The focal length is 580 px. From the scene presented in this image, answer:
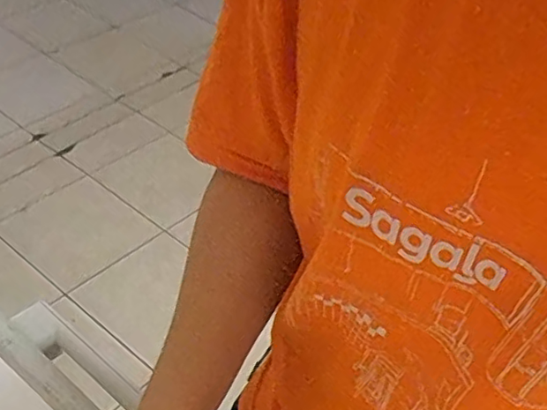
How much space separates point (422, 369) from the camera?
0.942 ft

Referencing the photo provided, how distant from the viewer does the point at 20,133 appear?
2.334 metres

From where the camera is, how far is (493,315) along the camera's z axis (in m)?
0.244

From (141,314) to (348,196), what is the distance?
1.631 meters

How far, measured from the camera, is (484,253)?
23.7 centimetres

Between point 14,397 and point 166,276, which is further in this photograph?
point 166,276

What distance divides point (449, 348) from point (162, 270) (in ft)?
5.519

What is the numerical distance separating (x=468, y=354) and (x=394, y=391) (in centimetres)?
6.6

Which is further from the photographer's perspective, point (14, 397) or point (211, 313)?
point (14, 397)

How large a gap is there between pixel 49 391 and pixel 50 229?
4.749 feet

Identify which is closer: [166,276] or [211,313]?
[211,313]

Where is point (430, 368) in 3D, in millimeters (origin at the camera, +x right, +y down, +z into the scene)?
(78, 82, 280)

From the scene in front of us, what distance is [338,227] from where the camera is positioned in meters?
0.275

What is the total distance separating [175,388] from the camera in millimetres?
406

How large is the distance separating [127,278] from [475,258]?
1.686 metres

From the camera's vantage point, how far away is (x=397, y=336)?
0.297 meters

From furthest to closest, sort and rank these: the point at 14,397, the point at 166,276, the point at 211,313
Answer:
the point at 166,276 → the point at 14,397 → the point at 211,313

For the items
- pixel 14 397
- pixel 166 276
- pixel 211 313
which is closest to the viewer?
pixel 211 313

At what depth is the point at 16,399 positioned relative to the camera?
51.2 cm

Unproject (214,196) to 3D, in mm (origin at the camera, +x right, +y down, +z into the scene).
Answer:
(-46, -4, 451)

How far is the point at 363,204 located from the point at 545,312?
84 millimetres

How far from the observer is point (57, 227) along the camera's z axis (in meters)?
1.894

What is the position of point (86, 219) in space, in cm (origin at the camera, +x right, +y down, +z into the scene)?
(-64.0, 5.7, 195.2)
